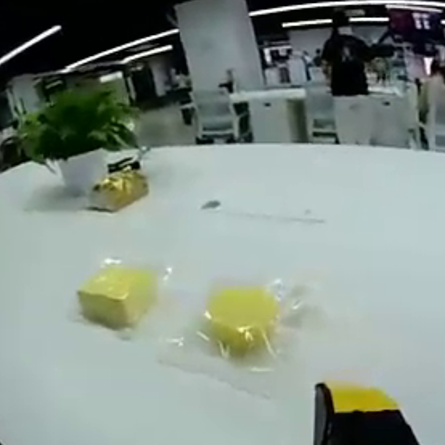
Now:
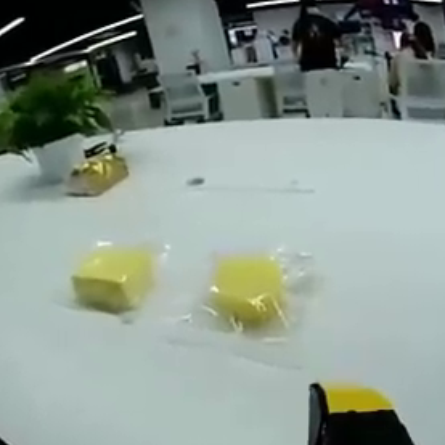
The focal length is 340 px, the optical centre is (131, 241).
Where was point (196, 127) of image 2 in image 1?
[221, 148]
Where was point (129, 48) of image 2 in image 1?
[165, 62]
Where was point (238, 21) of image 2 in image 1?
[273, 40]
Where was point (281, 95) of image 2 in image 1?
[312, 118]
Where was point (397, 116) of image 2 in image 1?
[425, 144]
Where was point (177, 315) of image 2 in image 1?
[172, 337]
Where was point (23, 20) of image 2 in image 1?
[60, 28]
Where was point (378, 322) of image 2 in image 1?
[367, 360]
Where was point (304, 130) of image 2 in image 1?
[324, 158]
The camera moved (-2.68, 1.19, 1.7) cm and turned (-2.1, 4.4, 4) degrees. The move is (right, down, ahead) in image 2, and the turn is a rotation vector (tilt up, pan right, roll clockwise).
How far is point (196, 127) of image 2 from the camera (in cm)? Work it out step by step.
Match in image 1: (221, 148)
Lens distortion: too large to triangulate
Depth by eye ≈ 120.6 cm
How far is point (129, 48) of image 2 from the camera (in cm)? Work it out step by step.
Match in image 1: (165, 62)
Lens distortion: too large to triangulate
Depth by eye ≈ 492.9 cm
